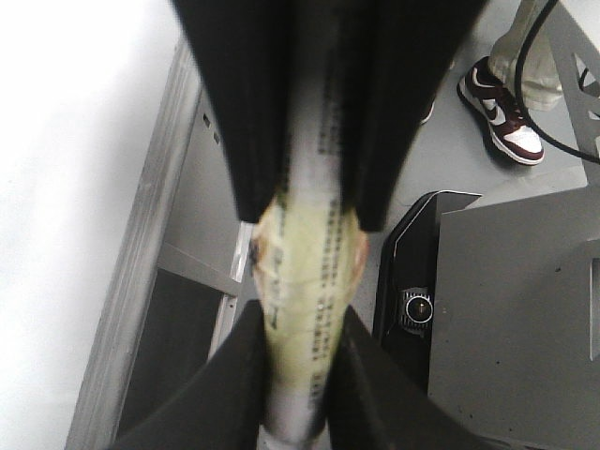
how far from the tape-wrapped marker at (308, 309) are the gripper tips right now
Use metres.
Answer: 0.028
